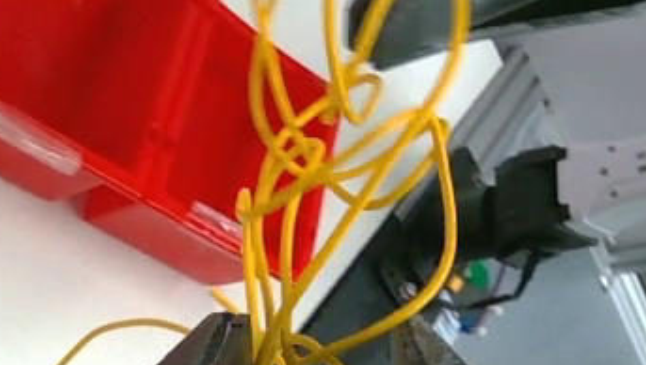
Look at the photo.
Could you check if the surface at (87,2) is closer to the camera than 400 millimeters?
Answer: no
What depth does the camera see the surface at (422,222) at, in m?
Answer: 0.705
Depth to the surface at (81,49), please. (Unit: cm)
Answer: 48.7
